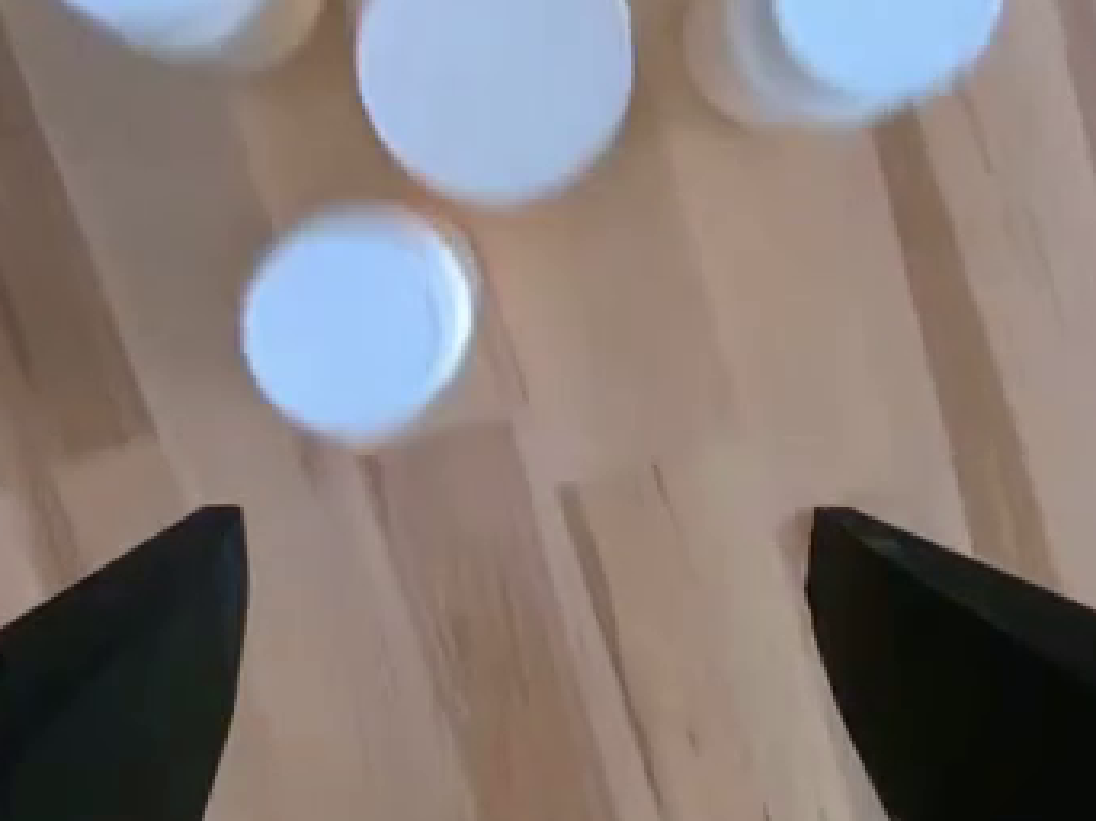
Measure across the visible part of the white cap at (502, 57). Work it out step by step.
Physical size ≈ 4.4 cm
Endpoints: (357, 57), (632, 57)
Size in the image = 632 − 357 = 275 px
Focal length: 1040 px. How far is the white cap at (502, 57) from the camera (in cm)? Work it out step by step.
Depth = focal length × physical size / size in the image = 1040 × 4.4 / 275 = 16.6 cm
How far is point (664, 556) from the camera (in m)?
0.248
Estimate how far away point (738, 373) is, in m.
0.239
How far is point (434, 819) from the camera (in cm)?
26.5
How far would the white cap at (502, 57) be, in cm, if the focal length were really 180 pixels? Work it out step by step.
Depth = focal length × physical size / size in the image = 180 × 4.4 / 275 = 2.9 cm
